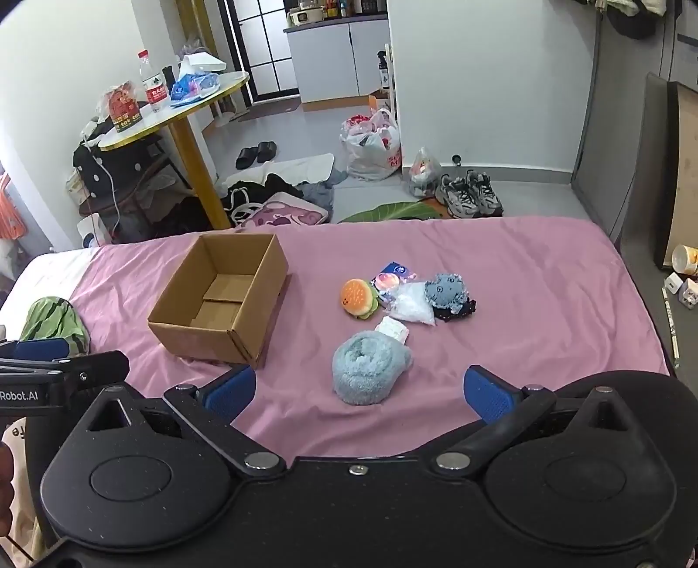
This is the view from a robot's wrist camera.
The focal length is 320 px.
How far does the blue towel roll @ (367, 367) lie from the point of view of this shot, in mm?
Roughly 362mm.
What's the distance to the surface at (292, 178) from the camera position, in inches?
Roughly 65.9in.
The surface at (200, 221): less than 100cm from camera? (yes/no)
No.
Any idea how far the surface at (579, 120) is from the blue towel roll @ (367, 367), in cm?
Roughly 159.7cm.
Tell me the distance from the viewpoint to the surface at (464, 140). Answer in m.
Roughly 1.372m.
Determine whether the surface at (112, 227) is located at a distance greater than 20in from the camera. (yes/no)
Yes.
